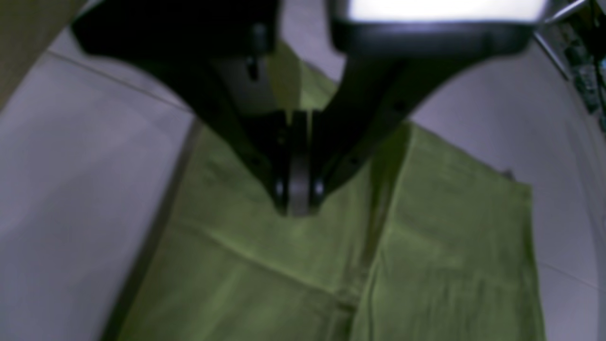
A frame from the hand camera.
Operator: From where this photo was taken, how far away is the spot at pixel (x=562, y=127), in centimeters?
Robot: around 38.8 centimetres
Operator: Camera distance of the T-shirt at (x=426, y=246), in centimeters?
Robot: around 17.0 centimetres
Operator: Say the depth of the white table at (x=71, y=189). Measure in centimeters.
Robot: around 9.2 centimetres
